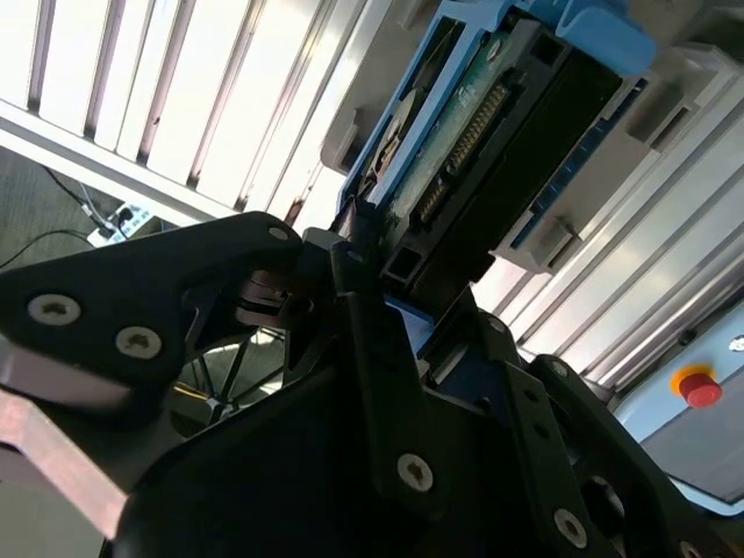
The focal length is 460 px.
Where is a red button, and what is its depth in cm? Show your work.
Pixel: (701, 392)
Edges: (687, 402), (712, 378)
Apparent size = √((712 - 687)² + (402 - 378)²) = 35 px
Physical size ≈ 2.9 cm
Distance from the camera = focal length · physical size / apparent size = 460 · 2.9 / 35 = 38.1 cm
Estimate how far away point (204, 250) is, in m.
0.09
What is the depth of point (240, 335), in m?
0.10
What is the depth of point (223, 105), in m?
0.33
